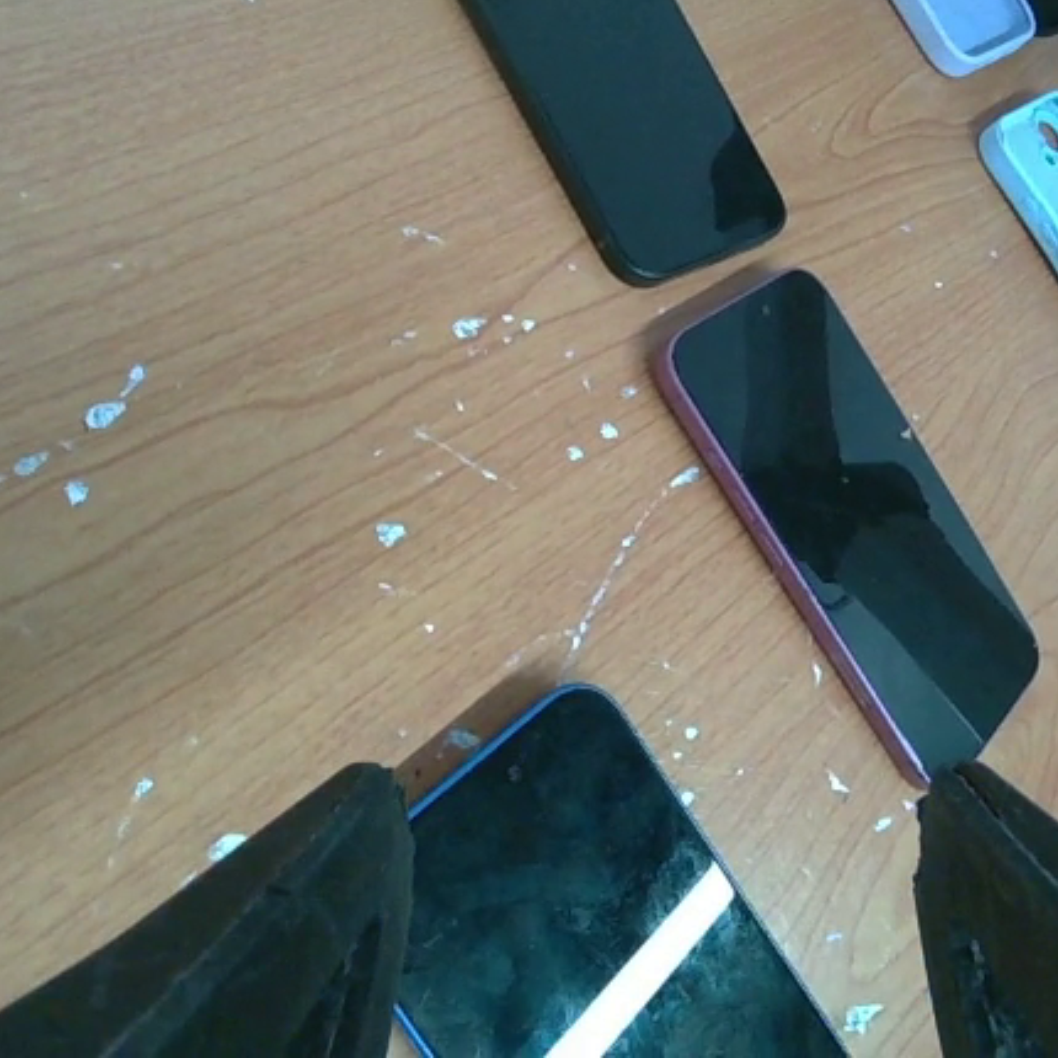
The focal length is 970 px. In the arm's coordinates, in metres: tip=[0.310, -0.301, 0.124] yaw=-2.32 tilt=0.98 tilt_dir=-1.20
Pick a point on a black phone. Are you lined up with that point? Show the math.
Black phone: pixel (599, 62)
Where the gripper would land, going straight down: (341, 854)
Gap right in the picture ~ 0.042 m
Gap up in the picture ~ 0.212 m
Picture right, in the arm's axes = (cos(yaw), sin(yaw)) = (cos(-2.32), sin(-2.32)) = (-0.681, -0.732)
Picture up, in the arm's axes = (-sin(yaw), cos(yaw)) = (0.732, -0.681)
Move = gap right * picture right + gap up * picture up = 0.042 * (-0.681, -0.732) + 0.212 * (0.732, -0.681) = (0.127, -0.175) m
New position = tip + move = (0.310, -0.301) + (0.127, -0.175) = (0.437, -0.476) m
Length of the move = sqrt(0.127**2 + (-0.175)**2) = 0.216 m
Lined up (within 0.02 m)? 0.216 >= 0.02, so no
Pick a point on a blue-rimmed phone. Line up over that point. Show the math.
Blue-rimmed phone: pixel (586, 911)
Where the gripper would land, going straight down: (341, 854)
Gap right in the picture ~ 0.048 m
Gap up in the picture ~ -0.010 m
Picture right, in the arm's axes = (cos(yaw), sin(yaw)) = (cos(-2.32), sin(-2.32)) = (-0.681, -0.732)
Picture up, in the arm's axes = (-sin(yaw), cos(yaw)) = (0.732, -0.681)
Move = gap right * picture right + gap up * picture up = 0.048 * (-0.681, -0.732) + (-0.010) * (0.732, -0.681) = (-0.040, -0.028) m
New position = tip + move = (0.310, -0.301) + (-0.040, -0.028) = (0.270, -0.329) m
Length of the move = sqrt((-0.040)**2 + (-0.028)**2) = 0.049 m
Lined up before moving (within 0.02 m)? 0.049 >= 0.02, so no
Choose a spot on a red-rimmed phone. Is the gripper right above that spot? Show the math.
Red-rimmed phone: pixel (857, 505)
Where the gripper would land, going straight down: (341, 854)
Gap right in the picture ~ 0.131 m
Gap up in the picture ~ 0.094 m
Picture right, in the arm's axes = (cos(yaw), sin(yaw)) = (cos(-2.32), sin(-2.32)) = (-0.681, -0.732)
Picture up, in the arm's axes = (-sin(yaw), cos(yaw)) = (0.732, -0.681)
Move = gap right * picture right + gap up * picture up = 0.131 * (-0.681, -0.732) + 0.094 * (0.732, -0.681) = (-0.020, -0.160) m
New position = tip + move = (0.310, -0.301) + (-0.020, -0.160) = (0.290, -0.461) m
Length of the move = sqrt((-0.020)**2 + (-0.160)**2) = 0.161 m
Lined up (within 0.02 m)? 0.161 >= 0.02, so no
